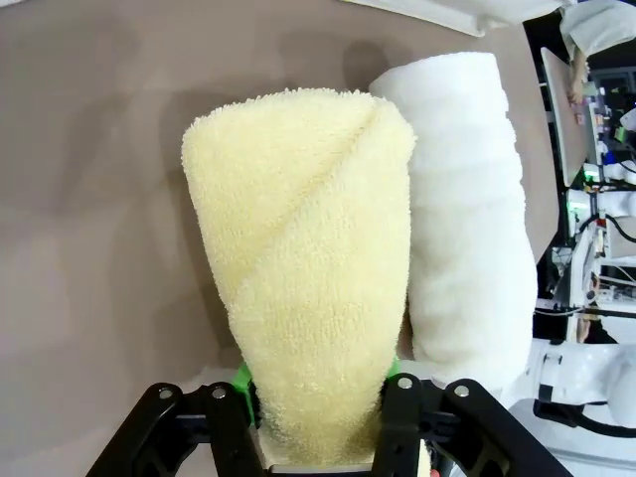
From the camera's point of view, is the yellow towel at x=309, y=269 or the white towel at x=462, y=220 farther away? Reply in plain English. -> The white towel is the more distant one.
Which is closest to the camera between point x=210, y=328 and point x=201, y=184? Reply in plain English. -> Point x=201, y=184 is in front.
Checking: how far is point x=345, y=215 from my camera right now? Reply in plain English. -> Maybe 9.3 centimeters.
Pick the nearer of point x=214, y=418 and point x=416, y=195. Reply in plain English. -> Point x=214, y=418, by the look of it.
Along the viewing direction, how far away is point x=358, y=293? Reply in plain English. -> I'd say 9.8 centimeters.
